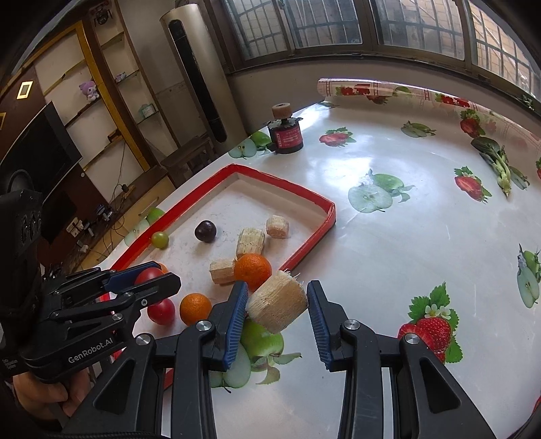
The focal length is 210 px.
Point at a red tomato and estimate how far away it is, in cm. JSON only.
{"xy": [149, 273], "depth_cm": 15.5}
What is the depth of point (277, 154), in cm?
37.8
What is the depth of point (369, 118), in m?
0.407
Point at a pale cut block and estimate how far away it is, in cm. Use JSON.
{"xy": [279, 301], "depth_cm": 10.4}
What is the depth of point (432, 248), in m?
0.180
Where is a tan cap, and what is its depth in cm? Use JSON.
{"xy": [280, 110], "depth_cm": 31.1}
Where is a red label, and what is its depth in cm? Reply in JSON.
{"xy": [290, 137], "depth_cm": 34.6}
